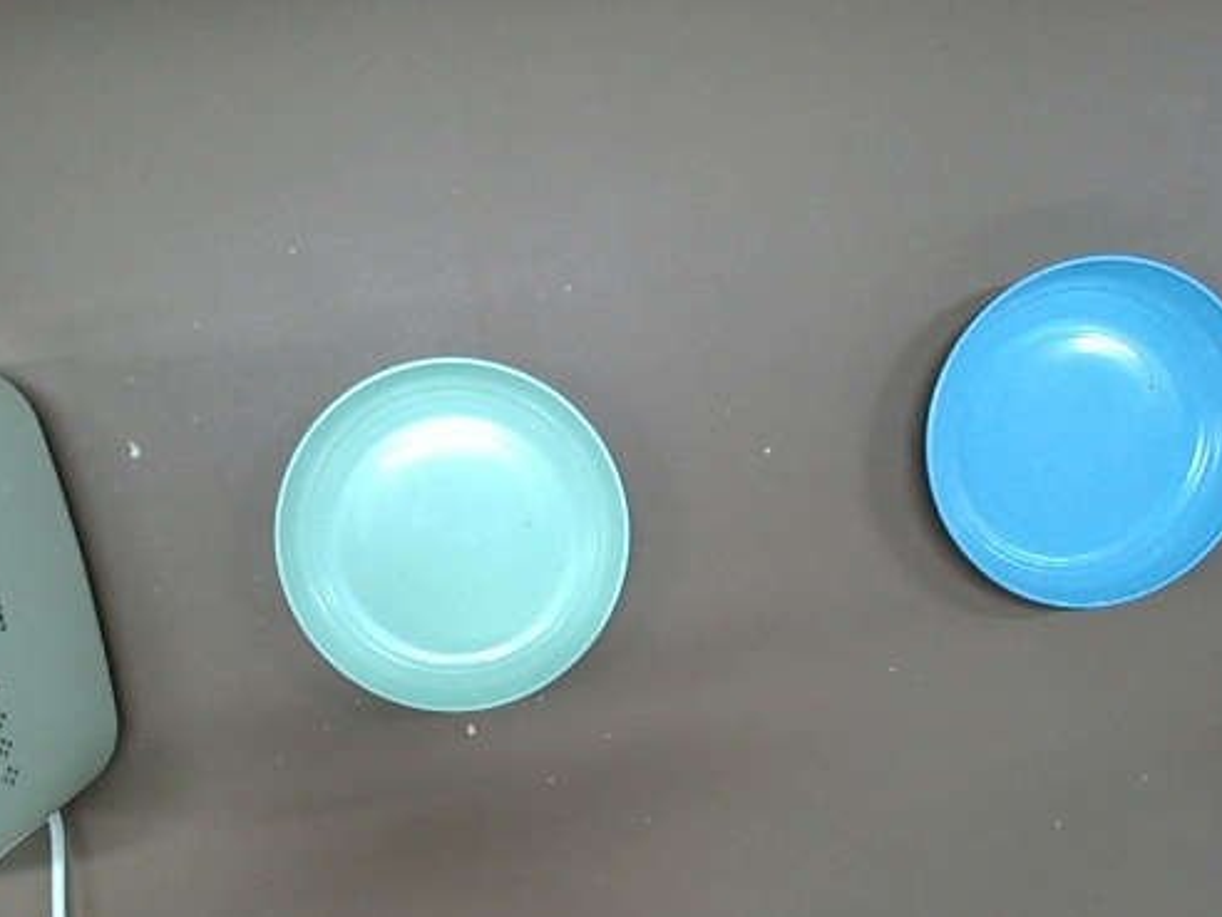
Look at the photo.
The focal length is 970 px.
Pushed sideways the long way to the frame's border, which border does the blue plate seen at (1096, 418) hit, right or left?
left

If this photo were printed and then turned round through a full circle, which side would the blue plate seen at (1096, 418) be on, right or left?
right

